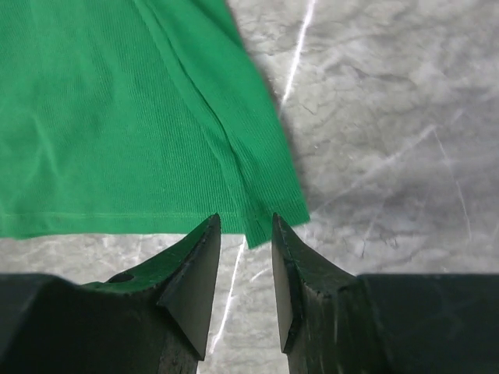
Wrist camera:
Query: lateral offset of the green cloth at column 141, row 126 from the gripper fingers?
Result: Looks like 7.3 cm to the left.
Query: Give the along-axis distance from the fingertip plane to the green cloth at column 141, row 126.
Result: I'd say 8.2 cm.
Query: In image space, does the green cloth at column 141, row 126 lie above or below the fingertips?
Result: In the image, the green cloth at column 141, row 126 is above the fingertips.
